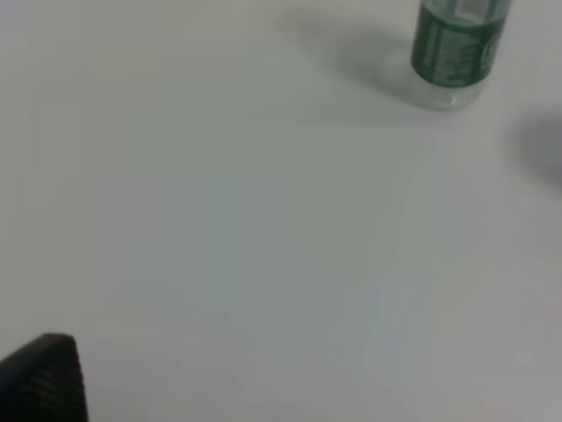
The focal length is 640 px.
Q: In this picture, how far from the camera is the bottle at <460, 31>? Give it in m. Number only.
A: 0.360
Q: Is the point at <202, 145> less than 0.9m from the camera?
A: Yes.
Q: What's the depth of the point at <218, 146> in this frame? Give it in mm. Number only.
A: 395
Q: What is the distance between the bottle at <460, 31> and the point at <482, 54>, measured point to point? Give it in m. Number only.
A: 0.024
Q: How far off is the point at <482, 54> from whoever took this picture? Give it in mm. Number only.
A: 374
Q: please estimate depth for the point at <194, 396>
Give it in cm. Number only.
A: 30.6
